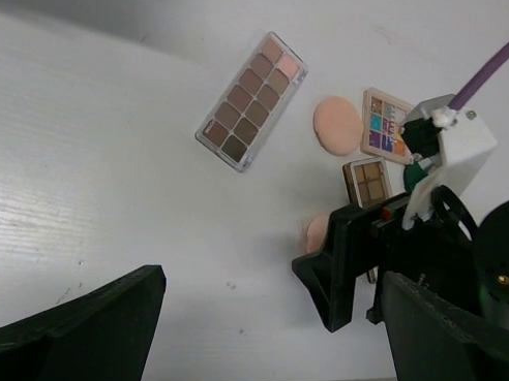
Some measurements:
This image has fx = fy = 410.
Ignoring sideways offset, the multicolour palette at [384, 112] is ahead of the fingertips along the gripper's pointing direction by 30.6 centimeters.
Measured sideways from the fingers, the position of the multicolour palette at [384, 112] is 11.2 centimeters to the right.
